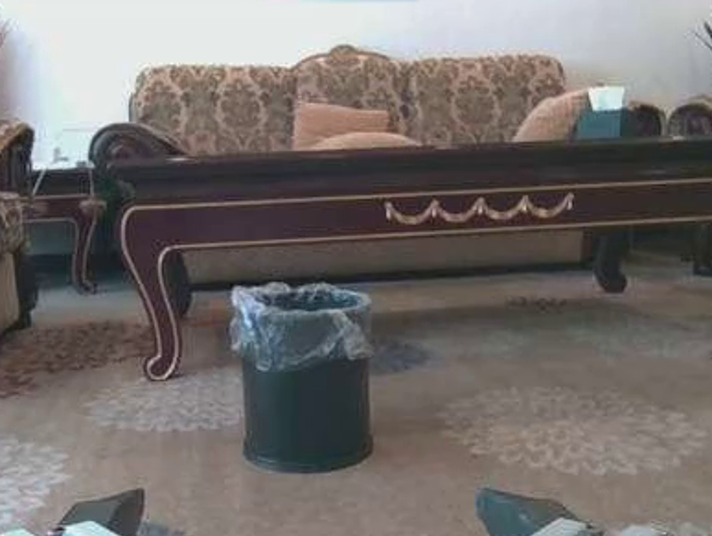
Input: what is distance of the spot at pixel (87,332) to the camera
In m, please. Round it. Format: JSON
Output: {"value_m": 2.20}
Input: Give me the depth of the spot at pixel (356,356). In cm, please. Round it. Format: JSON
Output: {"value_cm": 114}
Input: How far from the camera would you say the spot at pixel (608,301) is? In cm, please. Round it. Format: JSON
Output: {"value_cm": 252}
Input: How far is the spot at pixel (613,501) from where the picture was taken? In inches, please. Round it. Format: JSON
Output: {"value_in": 41}
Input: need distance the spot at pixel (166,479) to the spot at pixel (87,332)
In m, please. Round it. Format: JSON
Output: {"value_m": 1.22}
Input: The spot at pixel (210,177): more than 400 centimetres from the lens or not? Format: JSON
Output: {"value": false}
